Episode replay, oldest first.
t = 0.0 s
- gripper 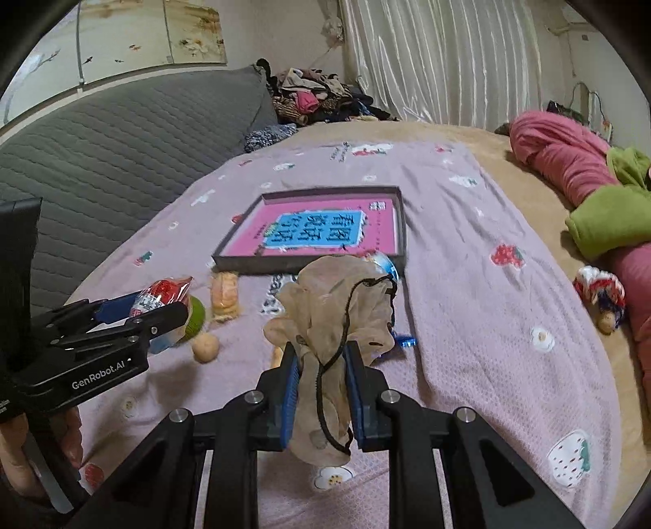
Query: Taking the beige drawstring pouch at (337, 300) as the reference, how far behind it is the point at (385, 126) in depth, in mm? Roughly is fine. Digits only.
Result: 1074
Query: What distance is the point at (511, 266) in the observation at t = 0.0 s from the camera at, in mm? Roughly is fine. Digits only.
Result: 288
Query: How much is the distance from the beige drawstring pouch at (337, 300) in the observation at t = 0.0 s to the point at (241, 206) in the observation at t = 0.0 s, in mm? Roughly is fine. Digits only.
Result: 543
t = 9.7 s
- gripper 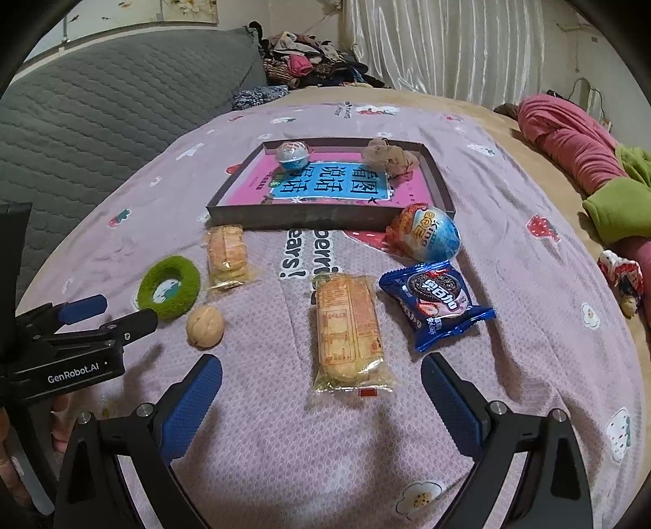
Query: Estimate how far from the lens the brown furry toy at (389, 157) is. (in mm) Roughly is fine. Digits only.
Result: 313
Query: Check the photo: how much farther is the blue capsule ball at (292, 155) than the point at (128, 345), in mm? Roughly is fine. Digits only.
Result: 156
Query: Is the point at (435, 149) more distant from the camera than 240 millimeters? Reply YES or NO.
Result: YES.
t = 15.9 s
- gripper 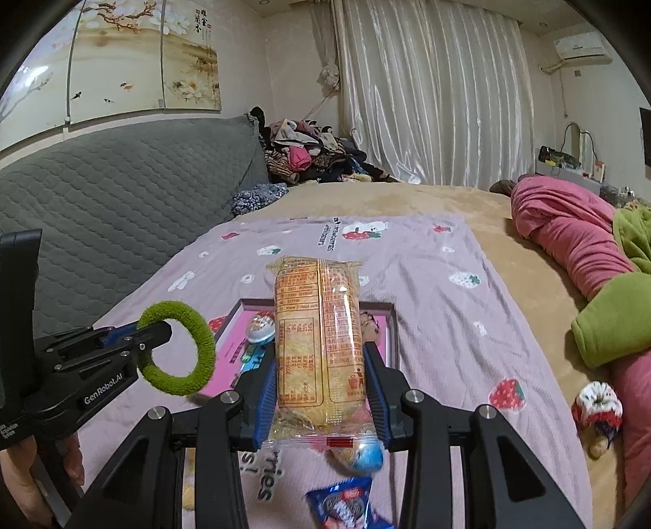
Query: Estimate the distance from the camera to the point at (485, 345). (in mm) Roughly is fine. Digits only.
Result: 342
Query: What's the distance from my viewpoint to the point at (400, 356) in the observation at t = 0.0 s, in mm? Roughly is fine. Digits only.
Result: 229
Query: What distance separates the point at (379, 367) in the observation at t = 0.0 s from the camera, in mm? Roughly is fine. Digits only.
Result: 224
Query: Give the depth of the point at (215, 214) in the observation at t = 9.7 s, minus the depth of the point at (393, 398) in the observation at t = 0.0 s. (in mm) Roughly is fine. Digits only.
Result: 219
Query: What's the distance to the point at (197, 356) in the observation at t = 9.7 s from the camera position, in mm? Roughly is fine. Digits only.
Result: 181
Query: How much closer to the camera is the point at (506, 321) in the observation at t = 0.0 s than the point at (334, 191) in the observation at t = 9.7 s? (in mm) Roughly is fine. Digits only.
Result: 101
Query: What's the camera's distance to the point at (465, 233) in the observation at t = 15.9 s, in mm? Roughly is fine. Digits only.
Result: 690
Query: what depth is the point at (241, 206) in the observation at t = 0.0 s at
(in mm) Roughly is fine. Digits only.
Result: 567
